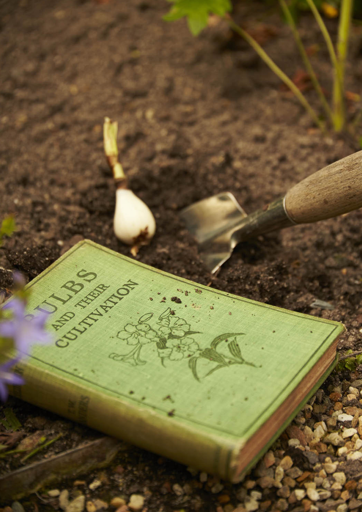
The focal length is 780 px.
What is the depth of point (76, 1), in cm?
79.4
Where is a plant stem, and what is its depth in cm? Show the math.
Pixel: (276, 70)
Endpoints: (228, 16), (324, 130)
Size in pixels = sqrt((324 - 228)^2 + (130 - 16)^2) = 149 px
Real size: about 12.4 cm
Depth = focal length * real size / size in pixels = 780 * 12.4 / 149 = 64.9 cm
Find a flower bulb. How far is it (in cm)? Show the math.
Pixel: (133, 219)
Endpoints: (121, 188), (141, 245)
Size in pixels = sqrt((141 - 121)^2 + (245 - 188)^2) = 60 px
Real size: about 4.1 cm
Depth = focal length * real size / size in pixels = 780 * 4.1 / 60 = 53.3 cm
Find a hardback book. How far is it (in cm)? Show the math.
Pixel: (170, 360)
Endpoints: (27, 317), (309, 396)
Size in pixels = sqrt((309 - 27)^2 + (396 - 317)^2) = 293 px
Real size: about 15.6 cm
Depth = focal length * real size / size in pixels = 780 * 15.6 / 293 = 41.5 cm
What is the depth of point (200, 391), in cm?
39.6
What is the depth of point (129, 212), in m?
0.527
